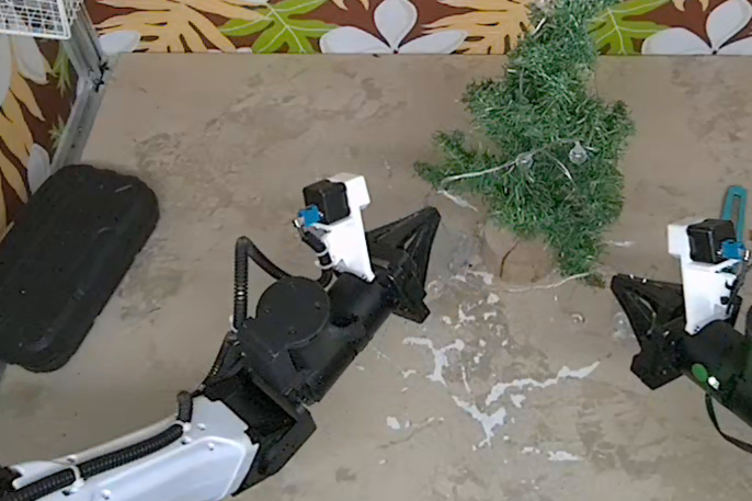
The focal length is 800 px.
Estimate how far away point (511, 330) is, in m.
0.955
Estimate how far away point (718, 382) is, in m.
0.646
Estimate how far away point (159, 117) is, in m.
1.173
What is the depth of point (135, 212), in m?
0.986
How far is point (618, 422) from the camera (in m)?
0.890
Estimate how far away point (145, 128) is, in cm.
115.9
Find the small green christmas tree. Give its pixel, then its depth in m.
(545, 149), 0.786 m
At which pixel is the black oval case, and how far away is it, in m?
(42, 288), 0.911 m
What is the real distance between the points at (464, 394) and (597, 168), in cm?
31.0
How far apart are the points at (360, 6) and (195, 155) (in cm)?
32.3
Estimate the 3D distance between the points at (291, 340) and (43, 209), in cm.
54.1
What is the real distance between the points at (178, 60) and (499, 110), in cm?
67.9
